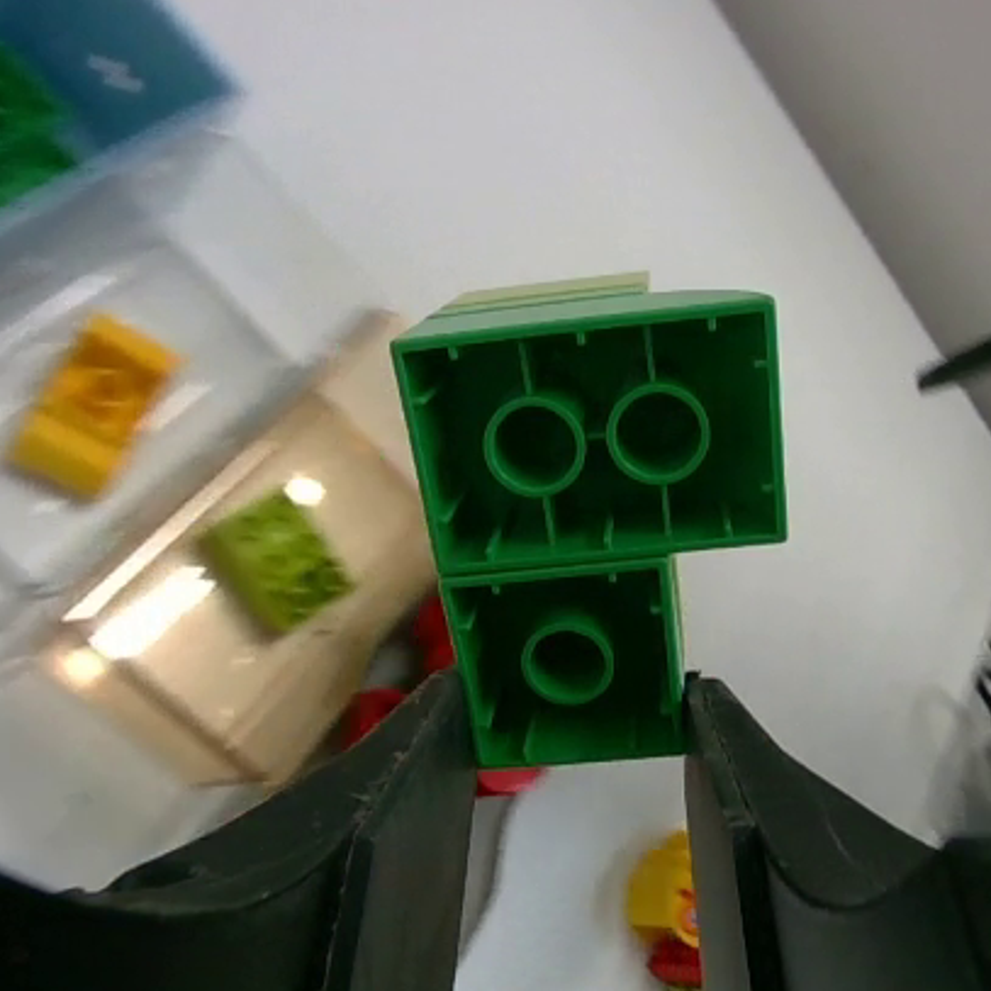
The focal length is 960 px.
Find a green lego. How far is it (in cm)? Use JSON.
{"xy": [264, 551], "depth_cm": 34.0}
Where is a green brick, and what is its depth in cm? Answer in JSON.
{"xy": [568, 651], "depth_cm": 14.8}
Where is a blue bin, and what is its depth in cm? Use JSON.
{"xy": [135, 79], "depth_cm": 33.0}
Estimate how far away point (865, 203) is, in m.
0.76
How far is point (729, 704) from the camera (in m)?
0.13
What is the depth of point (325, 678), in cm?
35.6
